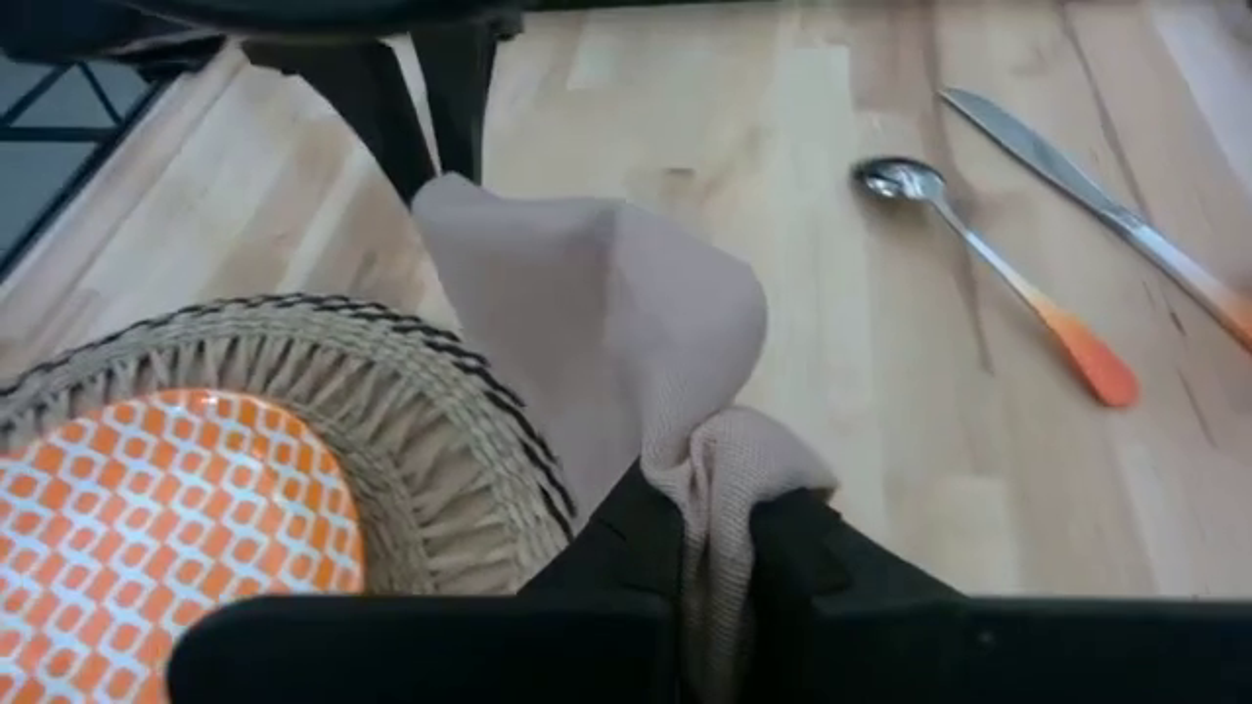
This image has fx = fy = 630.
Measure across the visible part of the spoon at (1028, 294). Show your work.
True size ≈ 15.9 cm
Edges: (876, 158), (1137, 392)
Apparent size = √((1137 − 876)² + (392 − 158)²) = 351 px
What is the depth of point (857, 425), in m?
0.26
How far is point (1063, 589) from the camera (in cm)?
21.5
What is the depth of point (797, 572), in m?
0.06
